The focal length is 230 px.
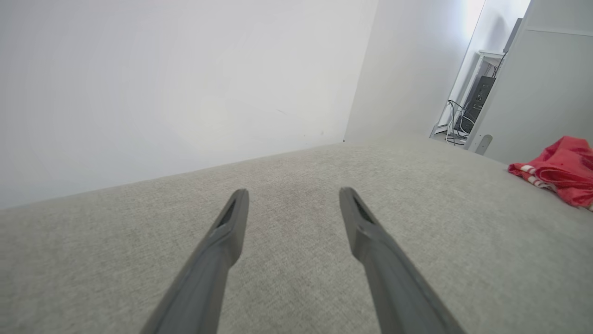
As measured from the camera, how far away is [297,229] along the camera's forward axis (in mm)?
176

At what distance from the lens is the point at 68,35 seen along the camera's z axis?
0.24 meters

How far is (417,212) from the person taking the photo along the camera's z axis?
21.6cm

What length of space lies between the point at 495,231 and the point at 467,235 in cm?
3.8

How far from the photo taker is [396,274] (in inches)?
2.52

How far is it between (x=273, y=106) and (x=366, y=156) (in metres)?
0.22

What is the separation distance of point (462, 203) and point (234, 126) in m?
0.37

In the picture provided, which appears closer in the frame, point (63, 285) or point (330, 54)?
point (63, 285)

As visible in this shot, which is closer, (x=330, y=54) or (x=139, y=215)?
(x=139, y=215)

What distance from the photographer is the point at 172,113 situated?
35.0 centimetres

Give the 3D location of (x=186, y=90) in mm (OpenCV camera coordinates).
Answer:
(-169, -105, 350)

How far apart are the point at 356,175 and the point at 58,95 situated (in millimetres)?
365

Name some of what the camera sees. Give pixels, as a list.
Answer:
- garment [560, 169]

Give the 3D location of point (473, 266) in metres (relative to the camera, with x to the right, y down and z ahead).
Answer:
(0.131, 0.079, 0.164)

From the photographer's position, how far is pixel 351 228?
8.7 centimetres

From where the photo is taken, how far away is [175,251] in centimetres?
14.7

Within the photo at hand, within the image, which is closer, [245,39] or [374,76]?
[245,39]

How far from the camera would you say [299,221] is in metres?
0.19
